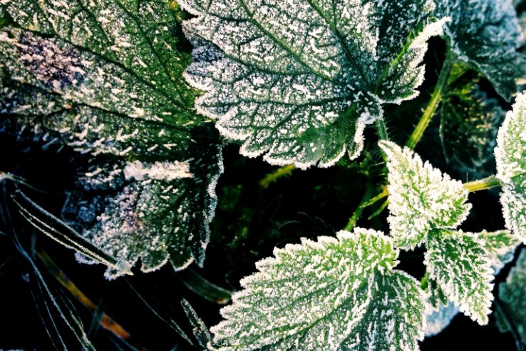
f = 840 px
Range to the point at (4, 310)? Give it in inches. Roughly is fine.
7 in.
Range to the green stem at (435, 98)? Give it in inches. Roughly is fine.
7 in.
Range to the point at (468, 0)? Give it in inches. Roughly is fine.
7 in.
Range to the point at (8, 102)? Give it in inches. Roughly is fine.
6 in.
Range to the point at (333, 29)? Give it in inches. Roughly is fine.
6 in.
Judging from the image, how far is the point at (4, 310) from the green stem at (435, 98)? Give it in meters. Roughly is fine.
0.10 m.
